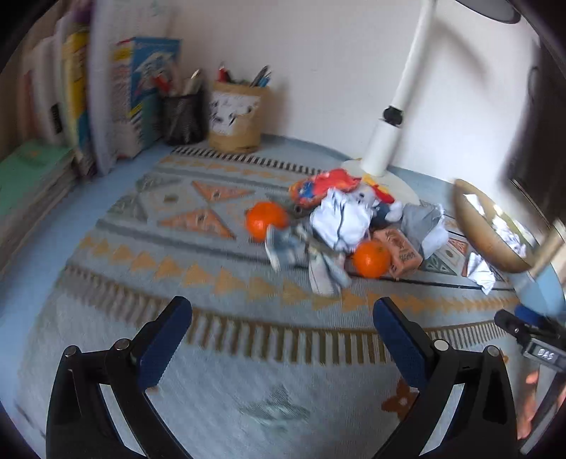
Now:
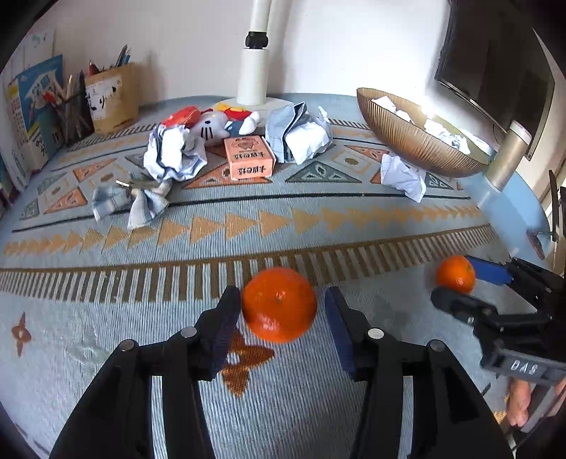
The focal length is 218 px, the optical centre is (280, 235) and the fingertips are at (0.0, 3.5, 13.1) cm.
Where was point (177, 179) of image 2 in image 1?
[346, 250]
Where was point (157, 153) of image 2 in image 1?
[340, 223]
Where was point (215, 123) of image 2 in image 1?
[368, 199]
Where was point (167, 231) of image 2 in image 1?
[348, 300]
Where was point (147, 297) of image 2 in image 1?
[344, 360]
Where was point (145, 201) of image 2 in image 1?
[326, 268]
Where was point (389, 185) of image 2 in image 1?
[472, 279]
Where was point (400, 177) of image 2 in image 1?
[484, 277]
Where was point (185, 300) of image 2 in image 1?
[374, 363]
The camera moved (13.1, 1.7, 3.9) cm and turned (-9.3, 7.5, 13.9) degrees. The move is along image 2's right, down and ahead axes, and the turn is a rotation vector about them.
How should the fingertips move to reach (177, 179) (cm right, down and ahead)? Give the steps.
Match in image 1: (346, 250)
Lens distortion: too large to triangulate
Estimated depth ~ 17.9 cm
Right of the camera ~ -9.5 cm
Down from the camera ~ -5.2 cm
Offset = (right, down, depth) - fingertips = (-9.5, -5.2, 17.9) - (0.0, 3.5, 13.1) = (-9.5, -8.7, 4.8) cm
Between the fingers? no
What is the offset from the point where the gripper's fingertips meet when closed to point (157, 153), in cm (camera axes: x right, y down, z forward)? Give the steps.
Match in image 1: (340, 223)
Lens distortion: too large to triangulate
Estimated depth ~ 16.2 cm
Right of the camera ~ -11.0 cm
Down from the camera ~ -7.4 cm
Offset = (right, down, depth) - fingertips = (-11.0, -7.4, 16.2) - (0.0, 3.5, 13.1) = (-11.0, -10.9, 3.1) cm
Between the fingers? no
